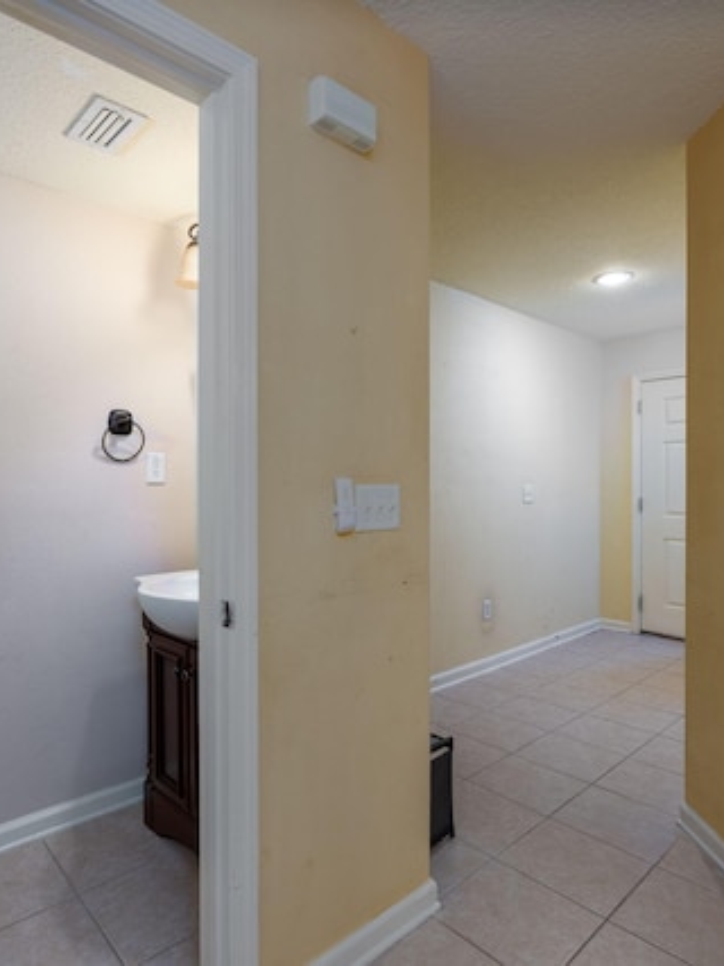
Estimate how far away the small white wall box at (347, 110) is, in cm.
133.1
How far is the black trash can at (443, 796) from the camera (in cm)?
187.0
